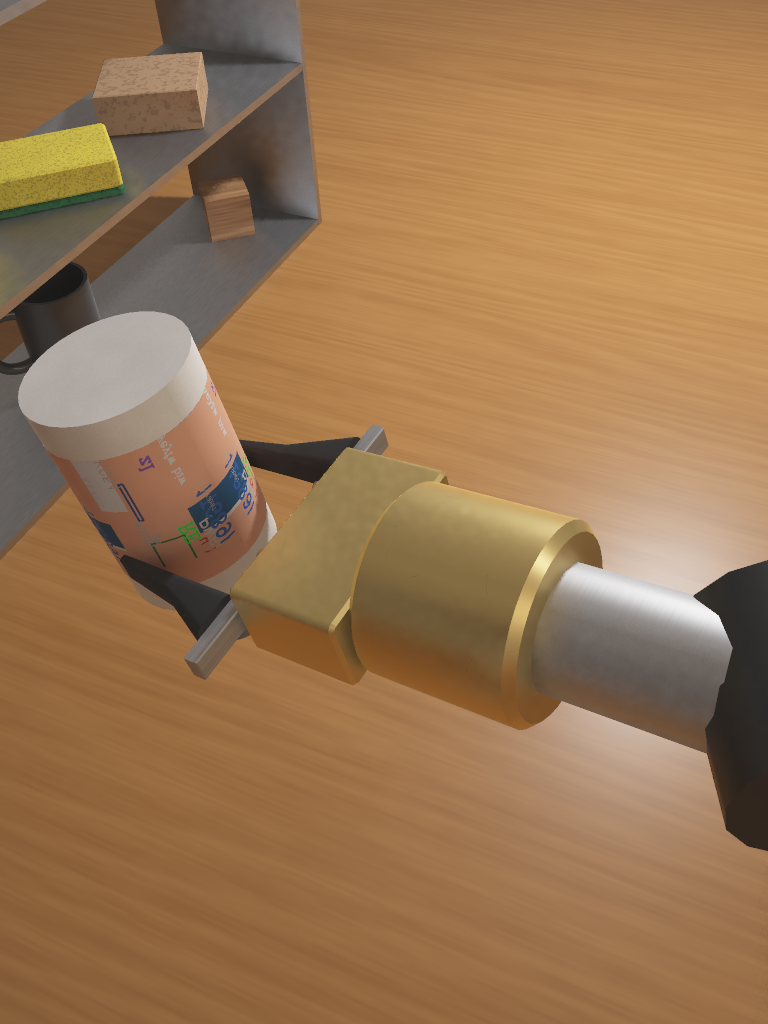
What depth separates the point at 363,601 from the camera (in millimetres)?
300

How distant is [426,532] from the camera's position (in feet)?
0.974

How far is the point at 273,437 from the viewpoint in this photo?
0.808 metres

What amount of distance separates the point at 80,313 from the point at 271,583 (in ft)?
1.851

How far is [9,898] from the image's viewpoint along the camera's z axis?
0.548 meters

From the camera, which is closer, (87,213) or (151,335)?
(151,335)

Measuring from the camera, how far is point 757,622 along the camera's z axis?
258 mm

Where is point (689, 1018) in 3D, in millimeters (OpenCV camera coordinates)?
(150, 249, 489)

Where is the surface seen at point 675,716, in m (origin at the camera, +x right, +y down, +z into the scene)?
(0.078, 0.055, 0.266)

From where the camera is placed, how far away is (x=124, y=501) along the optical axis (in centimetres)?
34.0

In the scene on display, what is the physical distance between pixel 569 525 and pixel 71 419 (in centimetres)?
16.1

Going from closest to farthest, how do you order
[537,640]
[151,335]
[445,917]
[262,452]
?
[537,640] → [151,335] → [262,452] → [445,917]

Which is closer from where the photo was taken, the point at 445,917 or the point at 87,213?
the point at 445,917

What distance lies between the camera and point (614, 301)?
91.9 cm

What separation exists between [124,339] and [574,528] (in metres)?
0.169

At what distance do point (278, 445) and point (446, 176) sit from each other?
804 millimetres

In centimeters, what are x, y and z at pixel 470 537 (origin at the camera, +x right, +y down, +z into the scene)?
(2.5, 0.7, 29.1)

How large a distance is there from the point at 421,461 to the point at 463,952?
37.7 cm

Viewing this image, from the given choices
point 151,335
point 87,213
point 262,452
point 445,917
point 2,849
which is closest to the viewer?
point 151,335

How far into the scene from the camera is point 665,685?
26.5 cm

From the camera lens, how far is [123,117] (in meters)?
0.822

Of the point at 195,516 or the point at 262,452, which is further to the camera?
the point at 262,452

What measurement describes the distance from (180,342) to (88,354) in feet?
0.115
